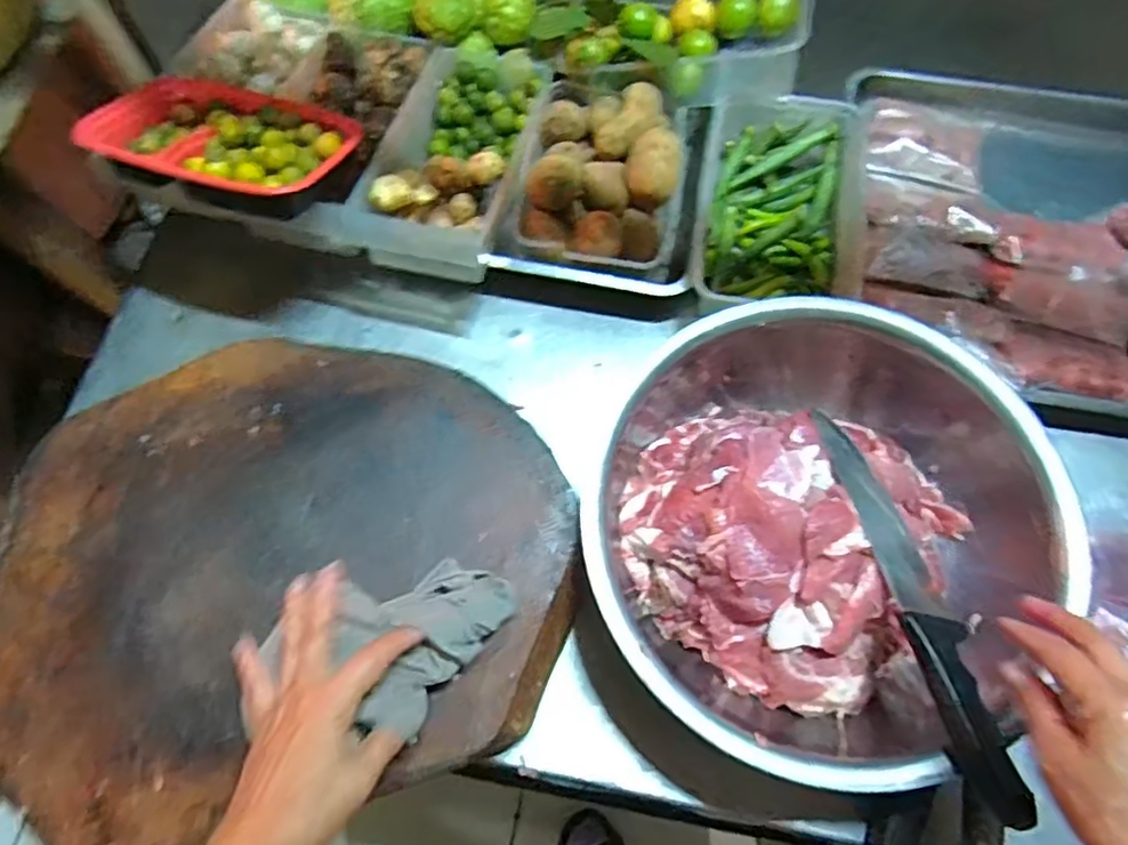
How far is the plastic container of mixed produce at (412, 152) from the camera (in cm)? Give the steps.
Opposite edges: (454, 50), (375, 265)
True size ≈ 23.8 cm
Size in the image = √((454 − 375)² + (265 − 50)²) = 229 px
Focal length ≈ 700 px
Depth = focal length × true size ÷ size in the image = 700 × 23.8 ÷ 229 = 72.8 cm
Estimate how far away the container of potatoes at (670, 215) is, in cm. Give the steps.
Opposite edges: (483, 255), (688, 291)
True size ≈ 21.9 cm
Size in the image = √((688 − 483)² + (291 − 255)²) = 208 px
Depth = focal length × true size ÷ size in the image = 700 × 21.9 ÷ 208 = 73.7 cm
